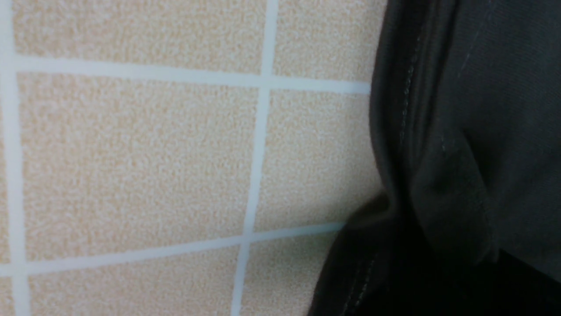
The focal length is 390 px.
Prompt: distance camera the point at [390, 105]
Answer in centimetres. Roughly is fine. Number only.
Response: 10

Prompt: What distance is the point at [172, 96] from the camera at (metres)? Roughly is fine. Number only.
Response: 0.08

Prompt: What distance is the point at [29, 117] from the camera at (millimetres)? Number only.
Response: 70

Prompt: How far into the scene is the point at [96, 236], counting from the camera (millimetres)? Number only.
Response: 83

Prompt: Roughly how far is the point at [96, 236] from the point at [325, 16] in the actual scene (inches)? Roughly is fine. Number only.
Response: 3

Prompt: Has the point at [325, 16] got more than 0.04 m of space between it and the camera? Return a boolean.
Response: True

